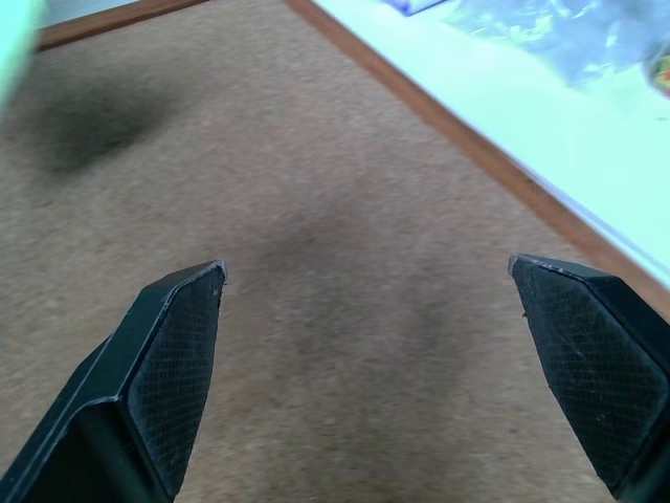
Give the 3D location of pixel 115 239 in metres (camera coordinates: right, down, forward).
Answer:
(-0.098, -0.005, 0.187)

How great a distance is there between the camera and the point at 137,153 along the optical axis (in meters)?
0.214

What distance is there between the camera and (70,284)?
17.4 cm

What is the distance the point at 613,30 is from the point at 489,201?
246mm

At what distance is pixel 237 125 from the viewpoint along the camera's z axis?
0.761 feet

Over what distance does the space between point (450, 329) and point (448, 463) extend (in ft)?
0.178

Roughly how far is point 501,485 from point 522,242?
0.115m

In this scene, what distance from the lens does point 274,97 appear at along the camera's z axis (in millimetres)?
247

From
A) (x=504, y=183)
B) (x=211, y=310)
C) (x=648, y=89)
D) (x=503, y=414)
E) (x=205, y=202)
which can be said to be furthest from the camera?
(x=648, y=89)

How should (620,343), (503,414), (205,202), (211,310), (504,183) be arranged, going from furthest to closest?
1. (504,183)
2. (205,202)
3. (503,414)
4. (211,310)
5. (620,343)

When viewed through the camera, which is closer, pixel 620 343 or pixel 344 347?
pixel 620 343

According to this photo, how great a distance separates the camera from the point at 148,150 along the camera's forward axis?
0.215 metres

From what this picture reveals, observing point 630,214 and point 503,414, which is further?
point 630,214

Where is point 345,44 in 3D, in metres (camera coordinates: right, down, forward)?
(0.011, -0.141, 0.280)

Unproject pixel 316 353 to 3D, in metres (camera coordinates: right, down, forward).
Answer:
(-0.005, 0.043, 0.171)

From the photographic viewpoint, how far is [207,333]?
0.090 metres

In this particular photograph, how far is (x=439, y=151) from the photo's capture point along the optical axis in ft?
0.779

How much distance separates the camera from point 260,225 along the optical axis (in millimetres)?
199

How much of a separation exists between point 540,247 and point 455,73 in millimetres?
159

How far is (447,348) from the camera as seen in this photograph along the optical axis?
0.178m

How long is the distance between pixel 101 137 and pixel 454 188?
19.2 cm

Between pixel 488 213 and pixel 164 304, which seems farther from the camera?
pixel 488 213

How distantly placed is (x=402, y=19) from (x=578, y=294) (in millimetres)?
317
